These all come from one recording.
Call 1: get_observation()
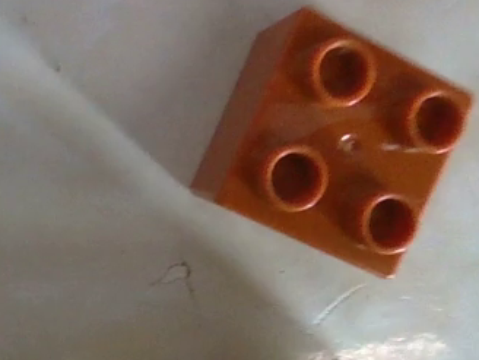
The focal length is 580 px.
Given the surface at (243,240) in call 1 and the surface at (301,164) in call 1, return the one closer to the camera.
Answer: the surface at (301,164) in call 1
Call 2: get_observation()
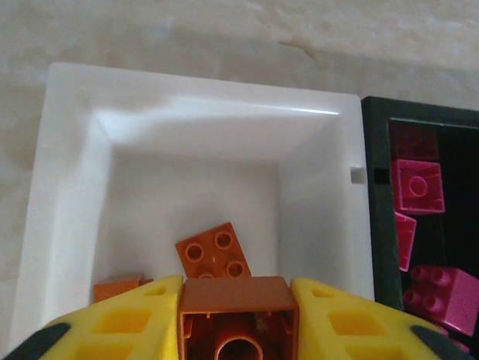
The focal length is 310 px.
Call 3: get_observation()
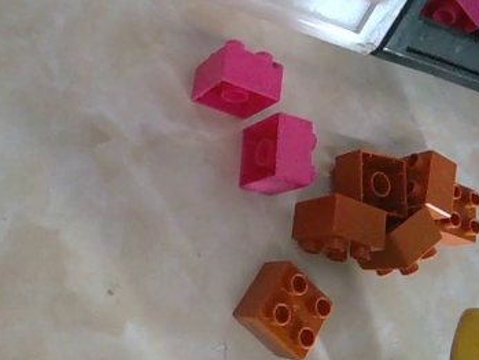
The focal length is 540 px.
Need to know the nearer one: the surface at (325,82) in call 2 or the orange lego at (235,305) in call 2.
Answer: the orange lego at (235,305) in call 2
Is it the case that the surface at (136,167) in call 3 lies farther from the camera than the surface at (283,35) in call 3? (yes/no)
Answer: no
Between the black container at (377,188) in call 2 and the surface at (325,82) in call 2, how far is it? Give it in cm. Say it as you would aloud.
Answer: twelve centimetres
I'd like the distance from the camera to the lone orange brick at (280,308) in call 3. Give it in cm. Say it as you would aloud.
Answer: twenty-five centimetres
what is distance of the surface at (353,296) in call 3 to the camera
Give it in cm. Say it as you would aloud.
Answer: twenty-nine centimetres
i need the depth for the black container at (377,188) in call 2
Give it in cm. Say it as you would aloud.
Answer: twelve centimetres
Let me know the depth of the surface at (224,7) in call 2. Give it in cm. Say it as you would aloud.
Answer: twenty-one centimetres
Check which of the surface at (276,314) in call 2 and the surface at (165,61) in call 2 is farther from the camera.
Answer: the surface at (165,61) in call 2
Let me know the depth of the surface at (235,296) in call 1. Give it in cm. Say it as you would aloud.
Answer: eleven centimetres
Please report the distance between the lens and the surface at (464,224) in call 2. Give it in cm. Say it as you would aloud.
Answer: twenty centimetres
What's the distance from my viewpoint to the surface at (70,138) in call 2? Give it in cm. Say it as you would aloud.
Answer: ten centimetres
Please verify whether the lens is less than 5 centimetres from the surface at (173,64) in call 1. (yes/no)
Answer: no
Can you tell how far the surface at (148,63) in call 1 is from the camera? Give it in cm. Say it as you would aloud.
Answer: ten centimetres
